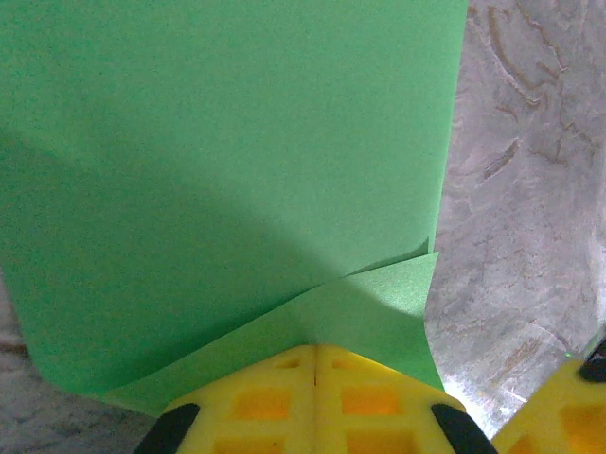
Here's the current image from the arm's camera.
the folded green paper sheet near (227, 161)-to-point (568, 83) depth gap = 85 mm
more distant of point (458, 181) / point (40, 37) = point (458, 181)
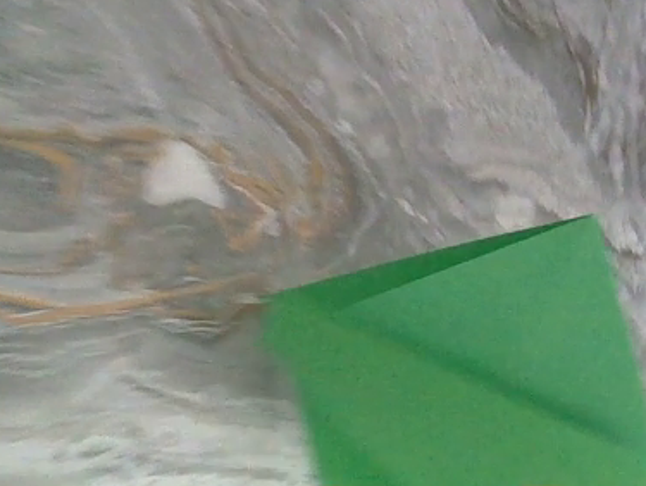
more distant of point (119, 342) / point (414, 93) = point (414, 93)
